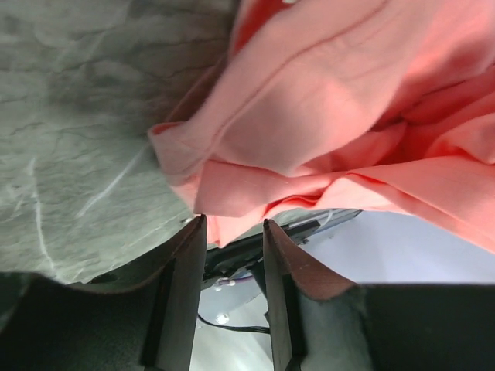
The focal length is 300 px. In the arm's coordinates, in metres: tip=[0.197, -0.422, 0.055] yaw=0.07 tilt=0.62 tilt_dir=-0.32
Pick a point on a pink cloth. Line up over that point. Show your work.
Pink cloth: at (354, 103)
Where the gripper would land: (224, 207)
Gap right in the picture ≈ 0.060 m
Gap up in the picture ≈ 0.047 m
Picture right, in the arm's axes = (cos(yaw), sin(yaw)) = (cos(0.07), sin(0.07)) = (0.998, 0.070)
Picture up, in the arm's axes = (-sin(yaw), cos(yaw)) = (-0.070, 0.998)
Move = gap right × picture right + gap up × picture up = 0.060 × (0.998, 0.070) + 0.047 × (-0.070, 0.998) = (0.057, 0.051) m
Goal = tip + move = (0.197, -0.422) + (0.057, 0.051) = (0.254, -0.371) m
Length of the move = √(0.057² + 0.051²) = 0.076 m
Already lined up (within 0.02 m)? 0.076 ≥ 0.02, so no
